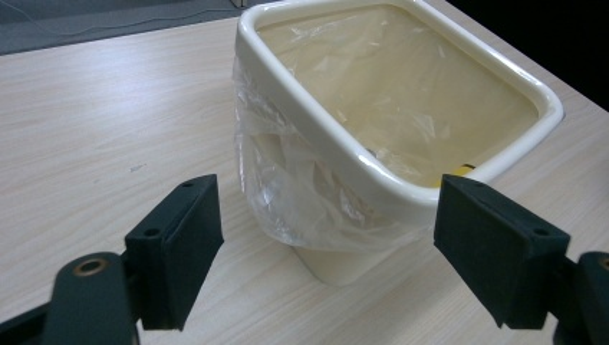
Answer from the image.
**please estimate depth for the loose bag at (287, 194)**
185 mm

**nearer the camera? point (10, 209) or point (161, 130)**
point (10, 209)

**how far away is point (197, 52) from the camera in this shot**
389 mm

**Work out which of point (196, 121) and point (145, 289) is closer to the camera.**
point (145, 289)

